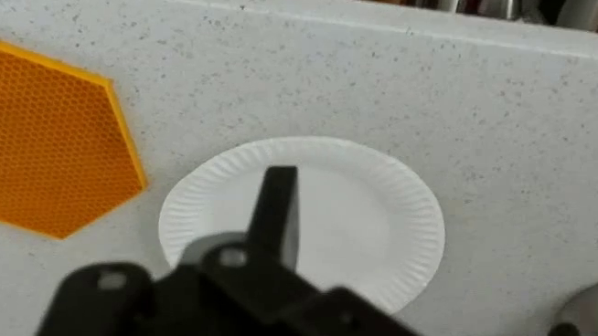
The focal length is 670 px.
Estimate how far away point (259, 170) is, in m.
0.505
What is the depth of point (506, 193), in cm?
52.6
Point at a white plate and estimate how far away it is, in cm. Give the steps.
Position in the image: (368, 220)
Edges: (176, 184), (444, 243)
Span in pixels = √((444 - 176)² + (243 - 184)²) = 274 px
Real span ≈ 21.9 cm
Distance = focal length · real span / span in pixels = 670 · 21.9 / 274 = 53.6 cm
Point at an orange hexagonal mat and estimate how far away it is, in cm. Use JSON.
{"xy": [21, 138], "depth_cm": 49.0}
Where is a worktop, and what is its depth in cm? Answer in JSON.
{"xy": [537, 111], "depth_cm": 47.9}
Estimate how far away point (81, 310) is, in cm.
10.1
